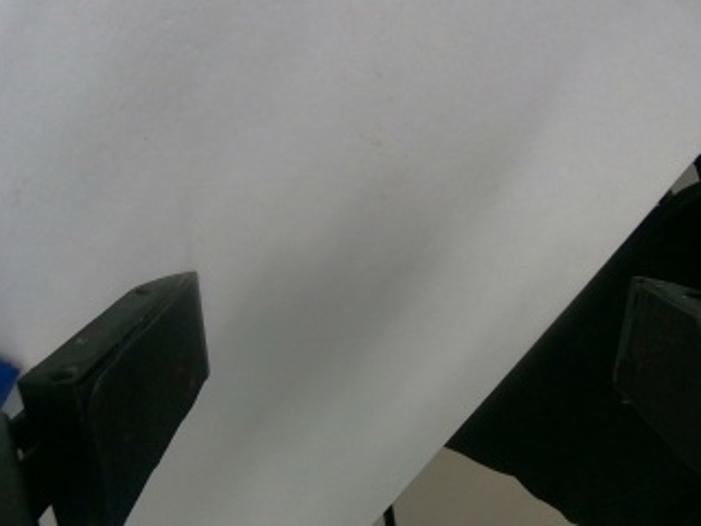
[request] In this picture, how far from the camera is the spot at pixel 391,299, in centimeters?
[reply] The spot at pixel 391,299 sits about 20.6 centimeters away.
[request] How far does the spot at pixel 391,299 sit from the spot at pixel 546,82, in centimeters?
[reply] ~10.9 centimeters
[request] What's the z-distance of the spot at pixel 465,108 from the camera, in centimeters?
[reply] The camera is 18.6 centimeters from the spot at pixel 465,108.
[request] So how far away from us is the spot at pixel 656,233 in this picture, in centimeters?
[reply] Close to 36.3 centimeters.
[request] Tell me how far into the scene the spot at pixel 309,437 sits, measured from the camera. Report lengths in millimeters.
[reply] Roughly 220 millimeters from the viewpoint.
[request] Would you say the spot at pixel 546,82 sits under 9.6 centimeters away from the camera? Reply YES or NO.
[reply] NO
